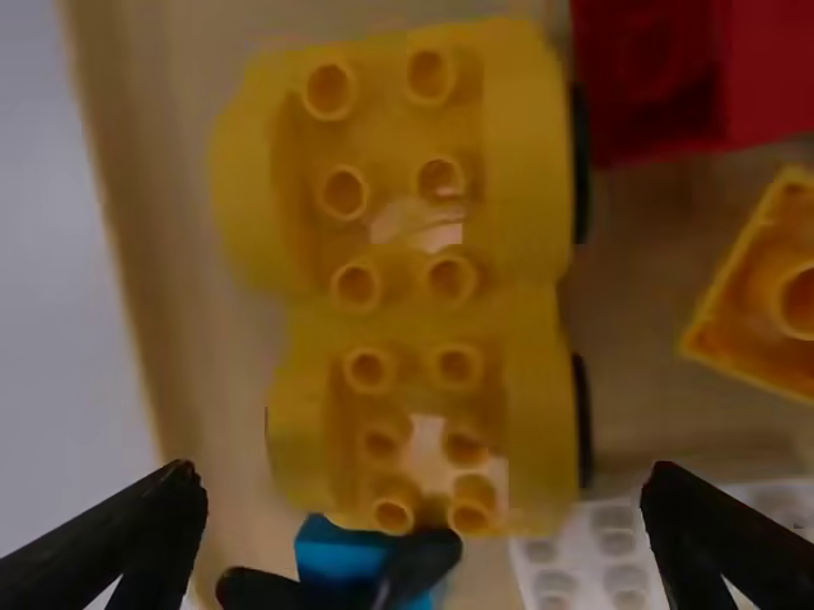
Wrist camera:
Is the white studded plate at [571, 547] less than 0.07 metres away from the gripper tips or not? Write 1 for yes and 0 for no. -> 1
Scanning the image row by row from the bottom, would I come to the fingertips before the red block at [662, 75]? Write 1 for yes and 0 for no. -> 1
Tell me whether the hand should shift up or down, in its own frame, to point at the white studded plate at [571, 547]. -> down
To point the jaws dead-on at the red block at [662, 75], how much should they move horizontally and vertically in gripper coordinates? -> 0.036 metres to the right, 0.072 metres up
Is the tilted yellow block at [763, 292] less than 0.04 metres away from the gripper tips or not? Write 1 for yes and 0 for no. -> 0
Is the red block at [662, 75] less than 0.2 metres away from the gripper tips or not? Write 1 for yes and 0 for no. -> 1
